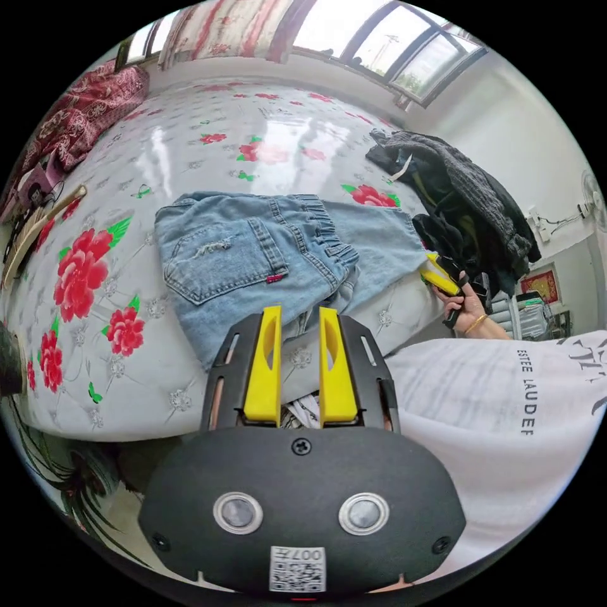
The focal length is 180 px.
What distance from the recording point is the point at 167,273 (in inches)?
8.04

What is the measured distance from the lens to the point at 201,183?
11.31 inches

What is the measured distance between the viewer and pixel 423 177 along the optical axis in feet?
1.683

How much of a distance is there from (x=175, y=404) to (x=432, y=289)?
617 mm

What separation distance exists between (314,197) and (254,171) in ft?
0.543

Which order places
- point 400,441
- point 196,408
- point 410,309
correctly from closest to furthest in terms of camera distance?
point 400,441 < point 196,408 < point 410,309

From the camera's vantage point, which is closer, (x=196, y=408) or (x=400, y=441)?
(x=400, y=441)

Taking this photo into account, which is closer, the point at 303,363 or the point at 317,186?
the point at 303,363

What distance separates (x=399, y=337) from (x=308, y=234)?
0.914ft

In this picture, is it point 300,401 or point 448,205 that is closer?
point 300,401

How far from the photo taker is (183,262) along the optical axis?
0.688 feet

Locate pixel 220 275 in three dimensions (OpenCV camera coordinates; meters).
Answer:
(-0.115, -0.045, 0.224)

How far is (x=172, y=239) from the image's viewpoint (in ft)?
0.707

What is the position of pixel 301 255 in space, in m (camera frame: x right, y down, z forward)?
(-0.006, -0.086, 0.278)

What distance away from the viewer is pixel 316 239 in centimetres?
30.1

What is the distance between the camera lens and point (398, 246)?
1.350 feet

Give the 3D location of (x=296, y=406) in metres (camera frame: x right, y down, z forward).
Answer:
(-0.014, 0.146, 0.242)

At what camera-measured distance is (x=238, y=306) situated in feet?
0.727

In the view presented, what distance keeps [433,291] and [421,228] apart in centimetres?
21.1

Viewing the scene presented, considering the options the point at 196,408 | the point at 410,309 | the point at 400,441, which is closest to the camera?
the point at 400,441

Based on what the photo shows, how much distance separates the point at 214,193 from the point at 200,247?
0.131 m

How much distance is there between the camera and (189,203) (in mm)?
238

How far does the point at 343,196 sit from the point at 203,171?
0.348 metres
